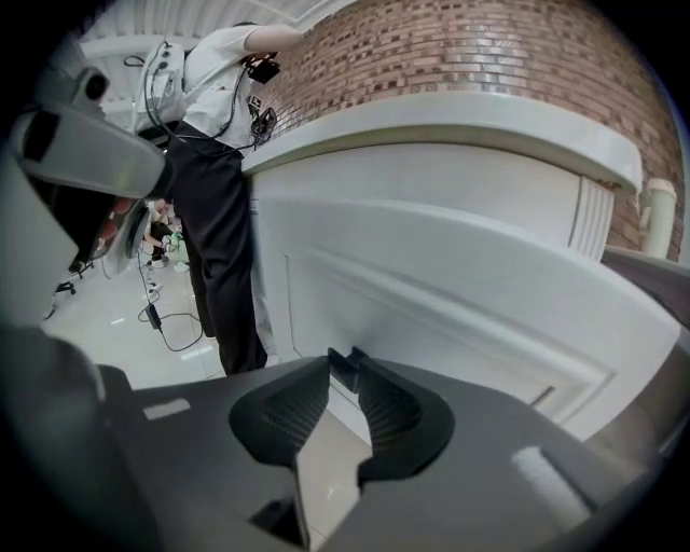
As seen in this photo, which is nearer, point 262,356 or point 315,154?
point 315,154

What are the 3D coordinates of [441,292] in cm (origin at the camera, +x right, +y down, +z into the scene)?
(12.9, 2.4, 20.3)

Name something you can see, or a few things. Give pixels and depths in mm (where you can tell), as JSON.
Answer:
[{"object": "panel", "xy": [464, 302], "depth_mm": 188}, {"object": "small dark drawer handle", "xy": [343, 371]}]

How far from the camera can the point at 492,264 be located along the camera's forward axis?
0.153 meters

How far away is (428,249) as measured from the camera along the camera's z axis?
201 mm

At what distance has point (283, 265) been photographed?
45.3 cm

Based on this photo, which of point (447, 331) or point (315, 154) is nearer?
point (447, 331)

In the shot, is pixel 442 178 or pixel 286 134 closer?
pixel 442 178

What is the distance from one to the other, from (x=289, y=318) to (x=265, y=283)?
0.169 meters

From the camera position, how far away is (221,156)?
1.206 feet

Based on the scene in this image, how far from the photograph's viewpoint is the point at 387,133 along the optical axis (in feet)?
0.542

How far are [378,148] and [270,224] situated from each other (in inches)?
15.16

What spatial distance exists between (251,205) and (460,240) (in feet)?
2.108

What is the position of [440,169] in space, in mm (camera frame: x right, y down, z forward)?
(114, -128, 162)

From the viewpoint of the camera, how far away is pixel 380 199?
8.93 inches

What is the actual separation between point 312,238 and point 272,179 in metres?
0.246

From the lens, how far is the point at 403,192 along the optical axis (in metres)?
0.201

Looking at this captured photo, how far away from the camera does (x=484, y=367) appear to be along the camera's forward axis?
176 millimetres
